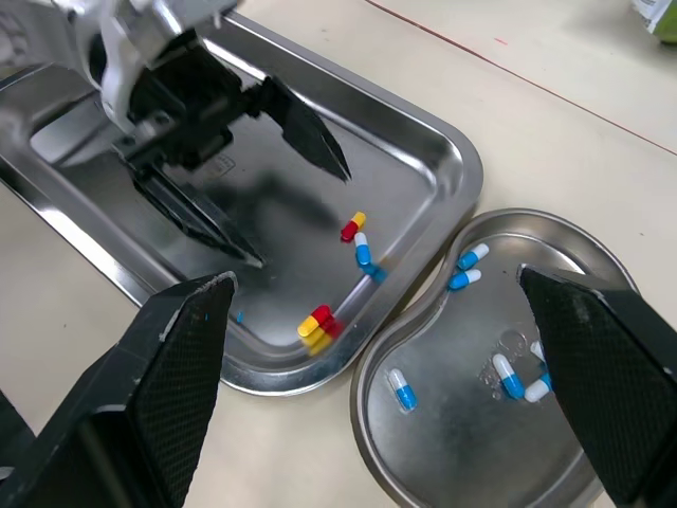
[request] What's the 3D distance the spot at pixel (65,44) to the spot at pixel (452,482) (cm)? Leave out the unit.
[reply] 28.9
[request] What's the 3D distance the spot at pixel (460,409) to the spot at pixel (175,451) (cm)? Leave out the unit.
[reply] 16.6
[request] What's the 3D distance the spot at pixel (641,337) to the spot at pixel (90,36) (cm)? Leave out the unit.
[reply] 25.2
